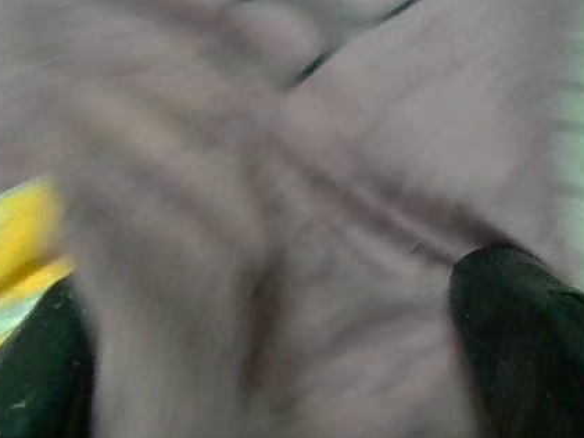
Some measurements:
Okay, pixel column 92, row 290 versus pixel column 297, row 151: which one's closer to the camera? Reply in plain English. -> Depth-wise, of pixel column 92, row 290 and pixel column 297, row 151, the nearer is pixel column 92, row 290.
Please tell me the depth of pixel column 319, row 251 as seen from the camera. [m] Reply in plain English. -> The depth of pixel column 319, row 251 is 0.105 m.
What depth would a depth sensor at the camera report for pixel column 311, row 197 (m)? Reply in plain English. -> Along the camera's viewing axis, pixel column 311, row 197 is 0.107 m out.
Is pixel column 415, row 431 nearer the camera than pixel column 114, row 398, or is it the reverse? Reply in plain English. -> Of pixel column 114, row 398 and pixel column 415, row 431, the one nearer the lens is pixel column 114, row 398.
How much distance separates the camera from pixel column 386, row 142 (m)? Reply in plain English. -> The depth of pixel column 386, row 142 is 0.111 m.
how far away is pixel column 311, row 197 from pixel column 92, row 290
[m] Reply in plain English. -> The estimated distance from pixel column 311, row 197 to pixel column 92, row 290 is 0.050 m.
